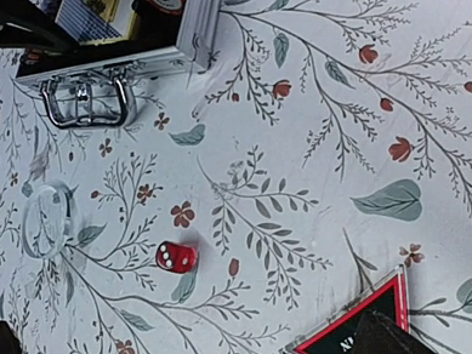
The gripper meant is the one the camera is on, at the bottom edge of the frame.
the case handle seen at (x=85, y=100) left/right of gripper: Left
the case handle seen at (x=85, y=100) approach depth from fingertips: 23.2 centimetres
